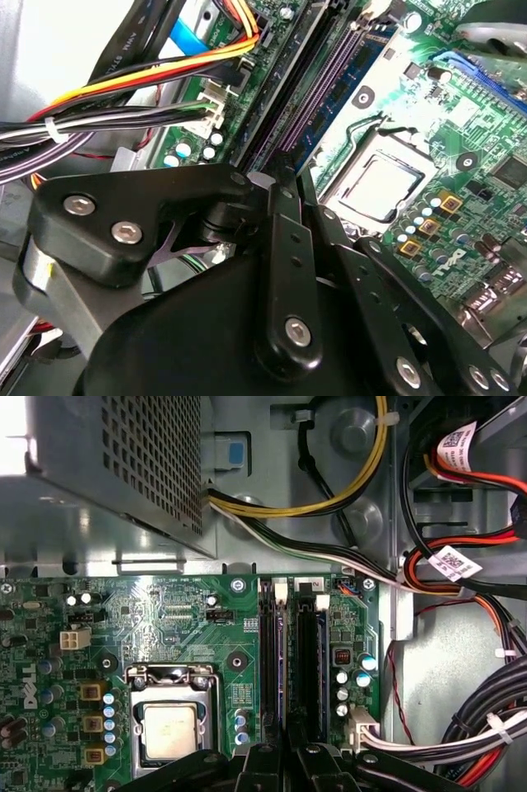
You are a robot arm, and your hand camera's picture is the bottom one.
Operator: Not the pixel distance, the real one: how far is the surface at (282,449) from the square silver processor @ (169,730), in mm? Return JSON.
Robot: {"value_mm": 172}
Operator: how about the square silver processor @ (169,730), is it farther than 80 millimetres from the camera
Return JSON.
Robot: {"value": true}
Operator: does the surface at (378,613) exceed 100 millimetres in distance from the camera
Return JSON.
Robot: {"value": true}
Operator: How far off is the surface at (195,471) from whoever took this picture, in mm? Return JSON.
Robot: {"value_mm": 141}
